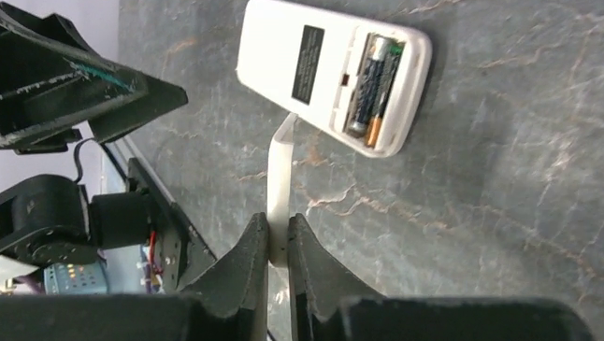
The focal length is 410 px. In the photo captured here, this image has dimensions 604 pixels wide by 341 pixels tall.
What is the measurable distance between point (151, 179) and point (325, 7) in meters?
0.342

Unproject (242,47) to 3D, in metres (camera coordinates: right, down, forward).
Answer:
(-0.037, -0.076, 0.248)

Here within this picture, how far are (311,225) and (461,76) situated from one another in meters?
0.118

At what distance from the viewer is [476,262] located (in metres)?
0.156

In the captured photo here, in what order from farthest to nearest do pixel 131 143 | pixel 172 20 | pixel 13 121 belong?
pixel 131 143, pixel 172 20, pixel 13 121

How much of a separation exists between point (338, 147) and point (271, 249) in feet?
0.380

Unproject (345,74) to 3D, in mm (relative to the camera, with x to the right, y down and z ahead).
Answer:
(19, -43, 181)

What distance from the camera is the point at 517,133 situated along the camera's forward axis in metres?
0.141

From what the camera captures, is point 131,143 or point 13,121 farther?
point 131,143

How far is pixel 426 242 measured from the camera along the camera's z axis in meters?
0.174

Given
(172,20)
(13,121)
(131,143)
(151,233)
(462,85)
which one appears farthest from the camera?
(131,143)

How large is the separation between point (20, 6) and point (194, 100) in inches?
15.70

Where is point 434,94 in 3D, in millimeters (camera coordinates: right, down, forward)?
(53, -31, 166)

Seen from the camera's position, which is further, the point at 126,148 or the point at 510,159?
the point at 126,148

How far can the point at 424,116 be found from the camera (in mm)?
171

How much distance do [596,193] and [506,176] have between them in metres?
0.027

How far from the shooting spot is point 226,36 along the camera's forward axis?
305 millimetres

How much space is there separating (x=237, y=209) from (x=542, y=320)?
0.285 m

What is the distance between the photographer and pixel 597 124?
12.3cm

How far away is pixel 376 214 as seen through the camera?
195 millimetres

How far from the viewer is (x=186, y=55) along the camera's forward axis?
14.59 inches

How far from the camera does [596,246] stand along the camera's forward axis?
0.409 ft

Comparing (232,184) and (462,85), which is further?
(232,184)
